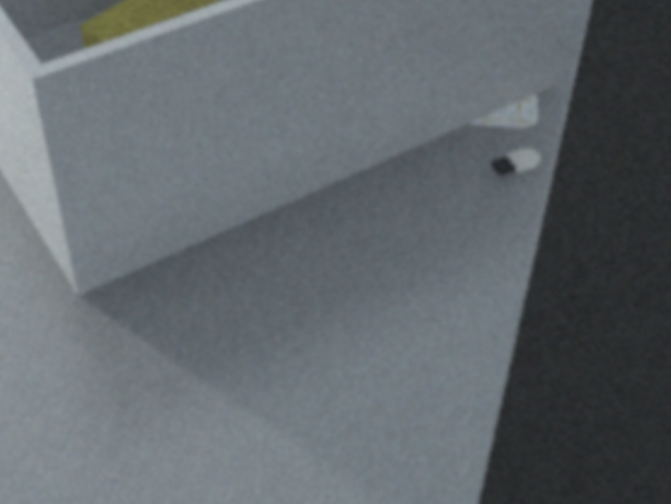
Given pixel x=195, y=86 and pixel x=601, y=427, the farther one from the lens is pixel x=601, y=427.
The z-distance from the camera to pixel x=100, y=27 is 0.820m.
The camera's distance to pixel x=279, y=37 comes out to 0.648m.
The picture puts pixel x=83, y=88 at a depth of 0.593m.
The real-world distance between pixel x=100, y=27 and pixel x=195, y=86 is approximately 0.217m.
